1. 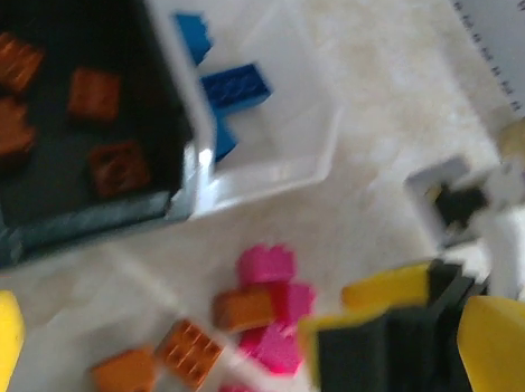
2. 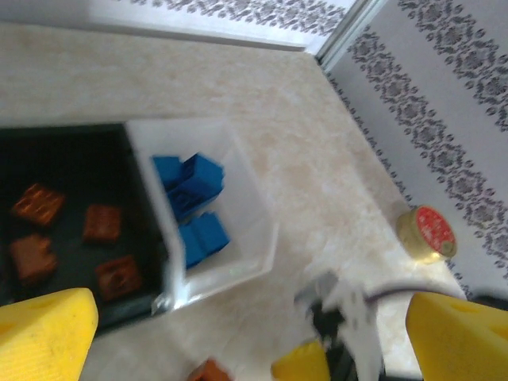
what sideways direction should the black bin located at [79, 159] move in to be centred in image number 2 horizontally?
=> right
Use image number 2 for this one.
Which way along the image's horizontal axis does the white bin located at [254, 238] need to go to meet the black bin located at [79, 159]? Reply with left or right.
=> left
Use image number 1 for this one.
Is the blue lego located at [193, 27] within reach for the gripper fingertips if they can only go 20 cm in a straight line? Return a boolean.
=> false
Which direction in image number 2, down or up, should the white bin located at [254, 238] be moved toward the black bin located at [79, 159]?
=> up
